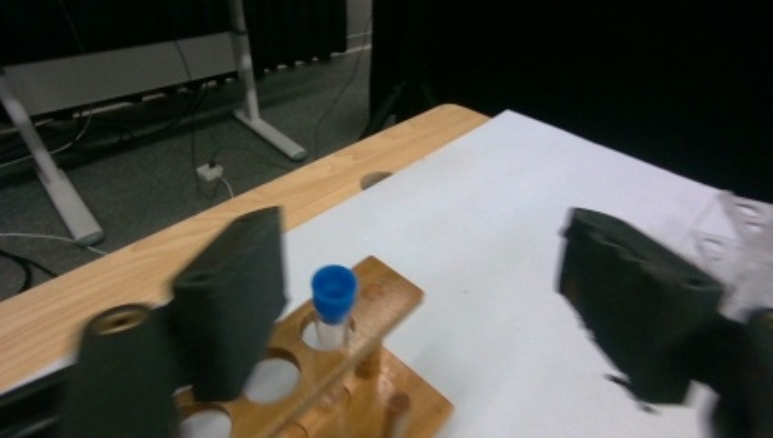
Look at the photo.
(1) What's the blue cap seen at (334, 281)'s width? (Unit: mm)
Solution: 14 millimetres
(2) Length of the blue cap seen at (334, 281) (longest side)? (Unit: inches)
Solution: 0.8 inches
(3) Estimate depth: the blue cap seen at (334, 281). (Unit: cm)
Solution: 14.1 centimetres
